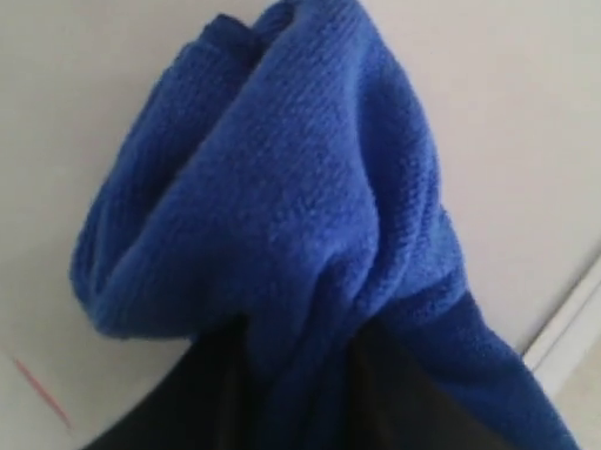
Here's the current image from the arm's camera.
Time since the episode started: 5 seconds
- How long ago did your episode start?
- 5 seconds ago
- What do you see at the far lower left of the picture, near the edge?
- There is a short, blurry red line on the pale surface.
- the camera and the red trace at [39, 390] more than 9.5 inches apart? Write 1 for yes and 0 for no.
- 0
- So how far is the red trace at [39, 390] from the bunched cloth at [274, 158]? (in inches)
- 3.1 inches
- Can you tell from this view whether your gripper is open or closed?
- No, it isn't clear
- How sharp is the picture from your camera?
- The picture is blurry and soft, with little fine detail.
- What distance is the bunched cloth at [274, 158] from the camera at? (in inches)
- 3.5 inches
